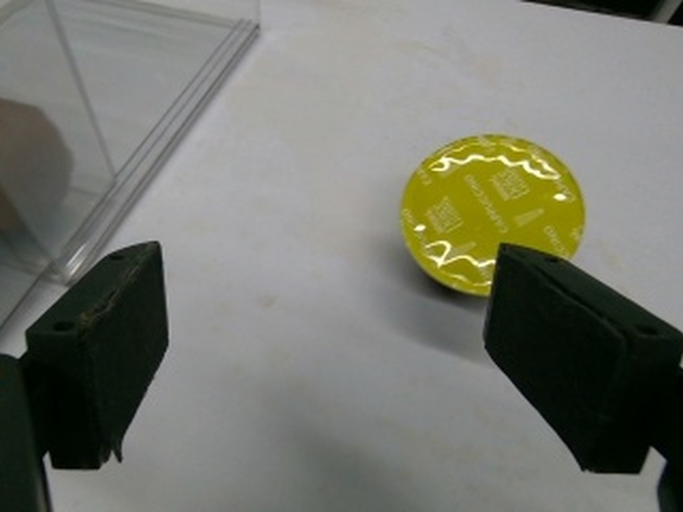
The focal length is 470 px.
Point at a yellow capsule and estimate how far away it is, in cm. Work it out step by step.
Pixel: (494, 212)
Edges: (409, 246), (570, 173)
Span in pixels = sqrt((570 - 409)^2 + (246 - 173)^2) = 177 px
Physical span ≈ 5.4 cm
Distance from the camera = focal length * physical span / span in pixels = 470 * 5.4 / 177 = 14.3 cm
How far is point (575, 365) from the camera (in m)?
0.070
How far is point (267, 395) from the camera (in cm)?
14.5
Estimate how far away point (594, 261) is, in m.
0.179
